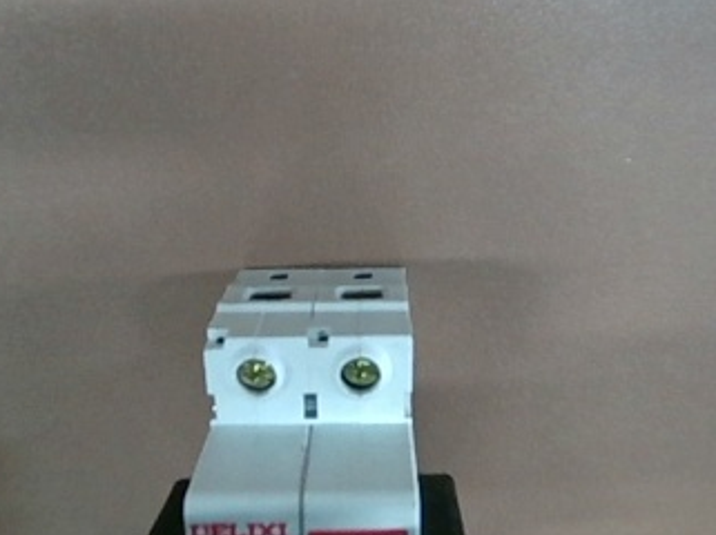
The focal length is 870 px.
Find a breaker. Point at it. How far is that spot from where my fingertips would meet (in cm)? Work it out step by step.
Where the fingertips would meet: pixel (312, 522), depth ≈ 16.4 cm
Breaker: pixel (302, 504), depth ≈ 13.4 cm
Ahead = object depth - fingertip depth = 13.4 - 16.4 = -3.0 cm
Right of the fingertips ≈ 0.0 cm
Down from the fingertips ≈ -1.3 cm
Total distance = √(ahead² + right² + down²) = √((-3.0)² + 0.0² + (-1.3)²) = 3.3 cm
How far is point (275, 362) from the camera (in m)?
0.153
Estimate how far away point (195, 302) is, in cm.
19.3
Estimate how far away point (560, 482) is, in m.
0.203
